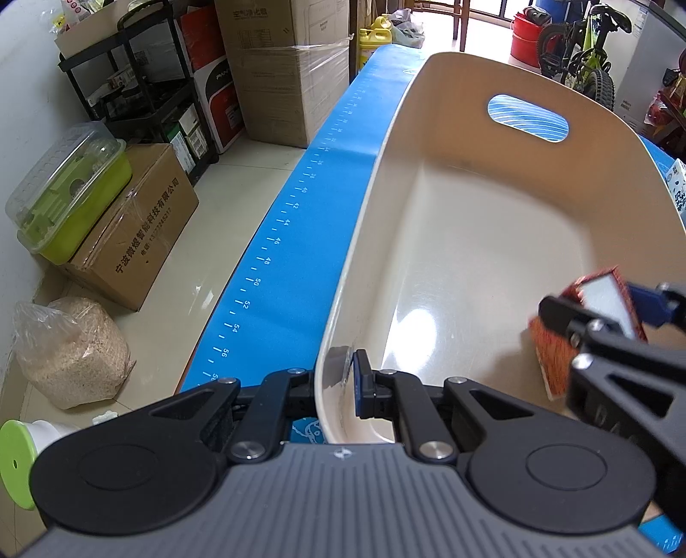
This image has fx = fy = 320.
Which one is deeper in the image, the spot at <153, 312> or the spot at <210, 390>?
That's the spot at <153, 312>.
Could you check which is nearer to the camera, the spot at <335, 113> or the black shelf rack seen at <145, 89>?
The spot at <335, 113> is closest.
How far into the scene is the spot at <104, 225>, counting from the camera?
That's 559 mm.
